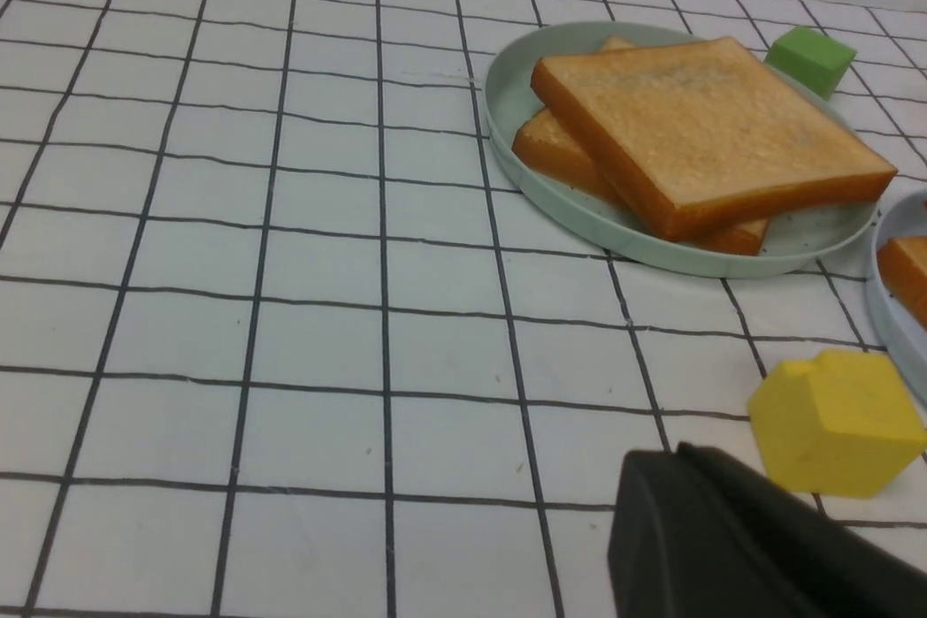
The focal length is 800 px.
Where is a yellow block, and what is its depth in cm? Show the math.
Location: (838, 423)
Edges: (820, 352), (856, 497)
Span in the image = √((856 - 820)² + (497 - 352)²) = 149 px
True span ≈ 4.9 cm
Distance from the camera = focal length × true span / span in the image = 800 × 4.9 / 149 = 26.3 cm
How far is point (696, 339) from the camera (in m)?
0.305
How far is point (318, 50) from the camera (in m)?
0.410
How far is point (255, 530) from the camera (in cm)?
22.8
